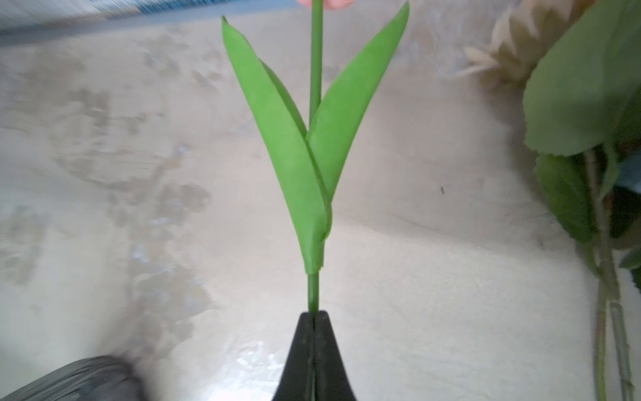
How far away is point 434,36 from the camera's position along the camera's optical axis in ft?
0.625

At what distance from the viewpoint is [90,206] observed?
25.0 cm

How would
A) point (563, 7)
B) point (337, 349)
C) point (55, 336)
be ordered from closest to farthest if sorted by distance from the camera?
point (337, 349), point (563, 7), point (55, 336)

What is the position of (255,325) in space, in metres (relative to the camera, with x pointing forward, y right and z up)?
(0.190, -0.053, -0.093)

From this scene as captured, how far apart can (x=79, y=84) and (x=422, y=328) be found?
0.451 m

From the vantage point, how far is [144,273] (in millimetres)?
221

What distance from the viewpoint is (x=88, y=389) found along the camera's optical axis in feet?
0.612

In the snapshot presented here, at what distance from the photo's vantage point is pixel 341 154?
8.1 centimetres

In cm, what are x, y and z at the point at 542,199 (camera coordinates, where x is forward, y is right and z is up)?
(16.0, 14.5, 0.1)

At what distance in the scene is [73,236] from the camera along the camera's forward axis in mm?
249

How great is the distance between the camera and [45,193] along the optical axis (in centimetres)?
27.0

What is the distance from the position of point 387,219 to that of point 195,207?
17.2 centimetres

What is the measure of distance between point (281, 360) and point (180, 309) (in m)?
0.100

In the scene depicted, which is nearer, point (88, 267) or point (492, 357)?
point (492, 357)

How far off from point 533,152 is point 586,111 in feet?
0.143

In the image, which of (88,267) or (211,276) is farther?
(88,267)

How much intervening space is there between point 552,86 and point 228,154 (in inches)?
8.82

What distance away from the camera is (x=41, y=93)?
0.990 ft

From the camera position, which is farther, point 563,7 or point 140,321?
point 140,321

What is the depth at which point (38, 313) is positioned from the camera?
244 mm

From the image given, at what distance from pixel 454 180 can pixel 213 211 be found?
0.199 m

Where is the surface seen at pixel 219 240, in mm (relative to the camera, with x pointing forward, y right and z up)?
(208, -91, -33)

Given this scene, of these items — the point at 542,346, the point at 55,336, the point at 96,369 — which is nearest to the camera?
the point at 542,346
